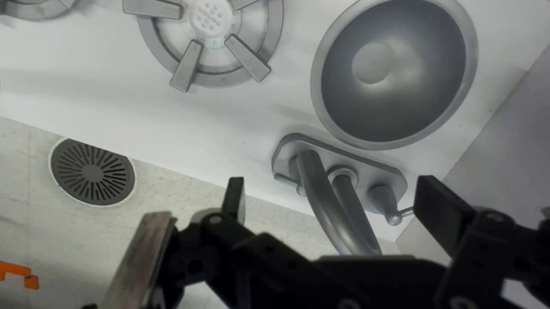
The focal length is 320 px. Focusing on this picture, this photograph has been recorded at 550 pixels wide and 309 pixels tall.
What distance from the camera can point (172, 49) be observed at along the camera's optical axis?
292 mm

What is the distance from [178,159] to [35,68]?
0.524 feet

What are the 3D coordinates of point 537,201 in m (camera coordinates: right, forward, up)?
(0.214, 0.258, -0.037)

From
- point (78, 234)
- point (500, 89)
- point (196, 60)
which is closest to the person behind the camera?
point (196, 60)

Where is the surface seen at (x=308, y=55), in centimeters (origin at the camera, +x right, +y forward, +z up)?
(3.2, 30.6, 9.7)

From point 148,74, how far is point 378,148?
0.824ft

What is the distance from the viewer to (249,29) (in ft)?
0.932

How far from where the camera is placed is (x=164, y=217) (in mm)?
112

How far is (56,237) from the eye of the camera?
1086mm

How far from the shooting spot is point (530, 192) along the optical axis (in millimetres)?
266

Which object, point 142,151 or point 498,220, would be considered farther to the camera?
point 142,151

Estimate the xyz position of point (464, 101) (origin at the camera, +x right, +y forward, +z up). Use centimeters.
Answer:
(19.7, 32.9, 5.7)

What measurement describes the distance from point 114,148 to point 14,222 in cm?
100.9

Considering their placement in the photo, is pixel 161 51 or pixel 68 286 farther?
pixel 68 286

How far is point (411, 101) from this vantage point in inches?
12.99

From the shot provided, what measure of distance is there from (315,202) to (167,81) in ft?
0.641

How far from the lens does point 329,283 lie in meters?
0.075

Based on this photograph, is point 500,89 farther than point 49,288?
No

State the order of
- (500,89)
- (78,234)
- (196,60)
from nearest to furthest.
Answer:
(196,60) → (500,89) → (78,234)

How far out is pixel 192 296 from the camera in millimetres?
1288

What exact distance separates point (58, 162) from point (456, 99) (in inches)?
40.60

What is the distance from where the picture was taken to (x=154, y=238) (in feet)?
0.333

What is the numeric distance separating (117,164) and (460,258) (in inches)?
39.52
